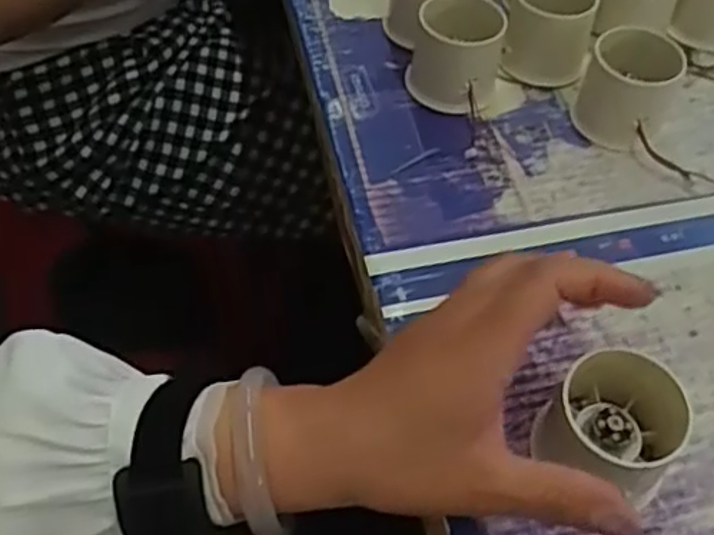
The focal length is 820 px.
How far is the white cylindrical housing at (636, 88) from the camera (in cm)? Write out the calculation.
Opposite edges: (650, 30), (608, 148)
Physical size ≈ 7.3 cm
Size in the image = √((650 − 608)² + (148 − 30)²) = 125 px
Distance from the camera = focal length × physical size ÷ size in the image = 820 × 7.3 ÷ 125 = 47.9 cm
